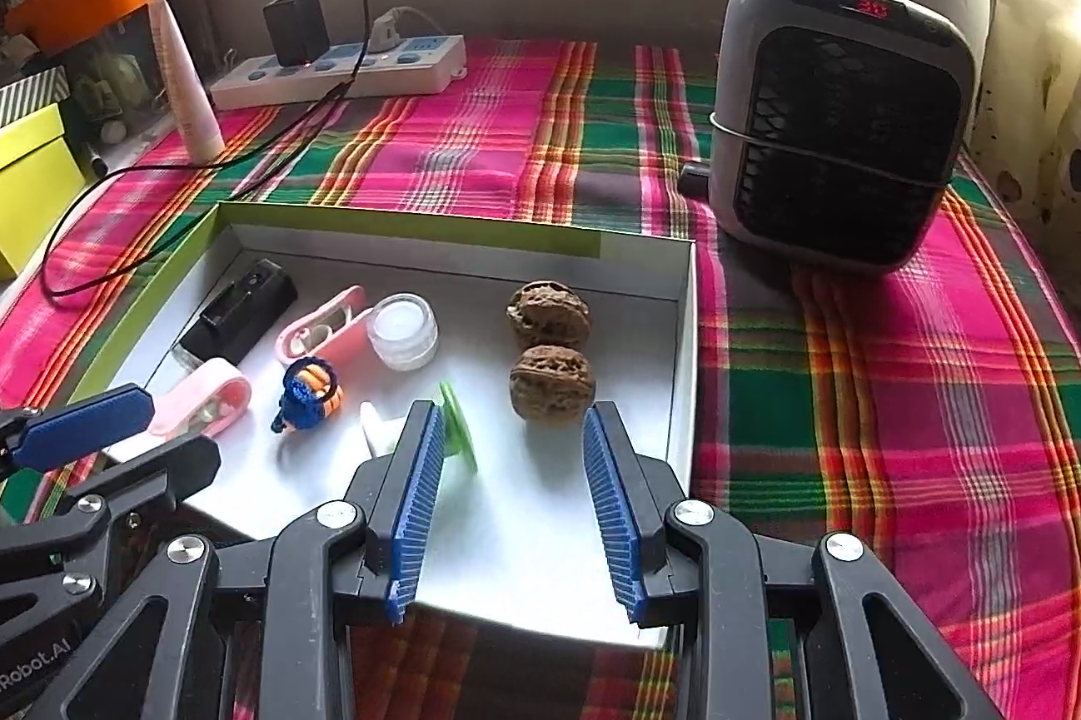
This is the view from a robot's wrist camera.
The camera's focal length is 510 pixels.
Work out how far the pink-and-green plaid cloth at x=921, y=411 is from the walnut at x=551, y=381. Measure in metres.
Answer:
Straight line: 0.163 m.
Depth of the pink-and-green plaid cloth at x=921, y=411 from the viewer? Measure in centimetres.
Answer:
The camera is 16.0 cm from the pink-and-green plaid cloth at x=921, y=411.
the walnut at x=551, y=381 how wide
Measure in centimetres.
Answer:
I'd put it at 2.9 cm.
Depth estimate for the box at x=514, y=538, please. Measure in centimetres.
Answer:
I'd estimate 15.3 cm.
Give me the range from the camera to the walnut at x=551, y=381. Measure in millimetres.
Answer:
Close to 168 mm.
